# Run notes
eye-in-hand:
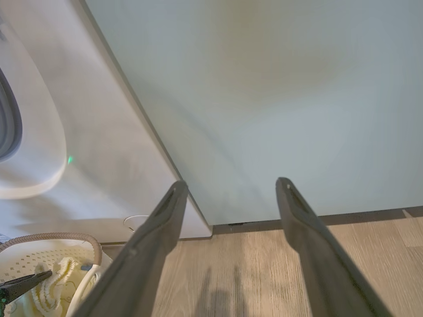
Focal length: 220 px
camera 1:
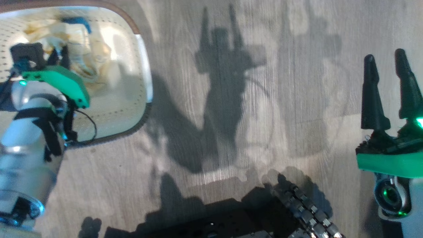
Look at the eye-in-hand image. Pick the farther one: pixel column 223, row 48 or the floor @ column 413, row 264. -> The floor @ column 413, row 264
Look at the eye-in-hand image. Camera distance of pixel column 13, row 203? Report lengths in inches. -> 16.6 inches
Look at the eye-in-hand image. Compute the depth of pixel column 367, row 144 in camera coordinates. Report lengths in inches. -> 9.7 inches
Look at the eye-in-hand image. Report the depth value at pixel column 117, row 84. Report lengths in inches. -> 8.7 inches
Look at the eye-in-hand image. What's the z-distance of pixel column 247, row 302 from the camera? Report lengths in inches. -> 15.2 inches
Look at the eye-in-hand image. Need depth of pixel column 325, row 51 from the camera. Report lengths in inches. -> 6.9 inches
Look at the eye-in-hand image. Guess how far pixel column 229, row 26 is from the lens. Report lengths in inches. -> 6.8 inches
